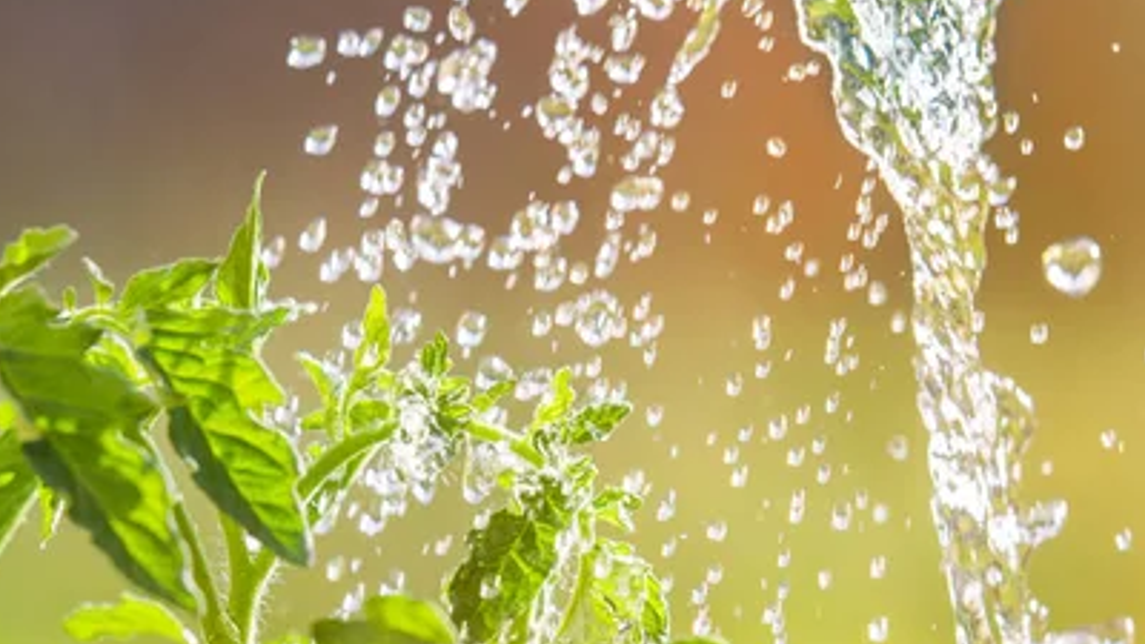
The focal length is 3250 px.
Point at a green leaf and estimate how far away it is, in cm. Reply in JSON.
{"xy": [90, 439], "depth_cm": 45.6}
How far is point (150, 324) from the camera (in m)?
0.480
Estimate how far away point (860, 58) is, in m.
0.645
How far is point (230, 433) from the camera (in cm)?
47.2
